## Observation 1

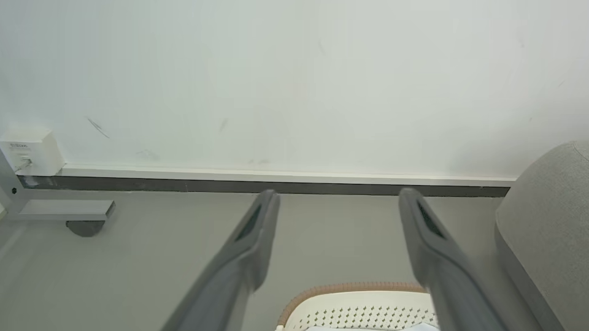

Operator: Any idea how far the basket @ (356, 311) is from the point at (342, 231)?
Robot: 278mm
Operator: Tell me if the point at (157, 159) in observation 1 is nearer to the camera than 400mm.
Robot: no
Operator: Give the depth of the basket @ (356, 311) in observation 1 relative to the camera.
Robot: 454mm
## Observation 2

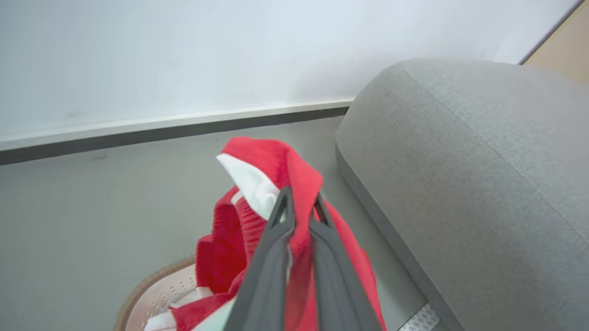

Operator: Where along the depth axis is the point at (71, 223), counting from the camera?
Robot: 400mm
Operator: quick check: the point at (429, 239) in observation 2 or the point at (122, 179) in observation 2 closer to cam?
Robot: the point at (429, 239) in observation 2
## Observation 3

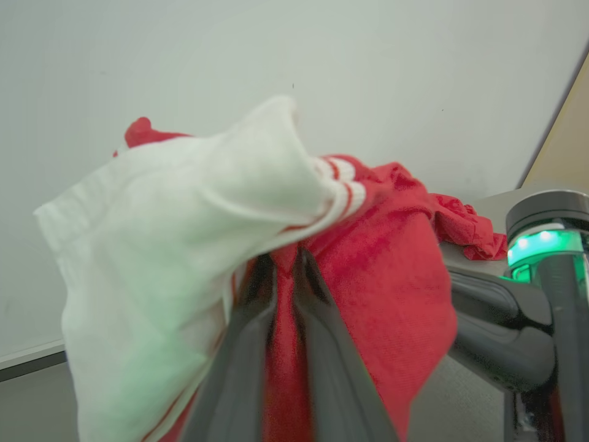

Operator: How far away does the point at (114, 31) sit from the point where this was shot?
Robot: 453mm
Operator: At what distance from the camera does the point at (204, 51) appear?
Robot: 536mm
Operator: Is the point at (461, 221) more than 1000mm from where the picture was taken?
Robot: no
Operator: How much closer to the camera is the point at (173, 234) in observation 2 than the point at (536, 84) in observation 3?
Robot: 722mm
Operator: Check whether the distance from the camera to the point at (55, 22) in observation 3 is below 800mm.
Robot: yes
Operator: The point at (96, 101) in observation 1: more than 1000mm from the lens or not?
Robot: no
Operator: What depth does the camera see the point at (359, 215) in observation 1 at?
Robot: 770mm
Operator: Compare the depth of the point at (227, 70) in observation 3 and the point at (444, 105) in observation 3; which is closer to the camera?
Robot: the point at (227, 70) in observation 3
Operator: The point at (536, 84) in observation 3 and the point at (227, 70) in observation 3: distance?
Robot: 1222mm
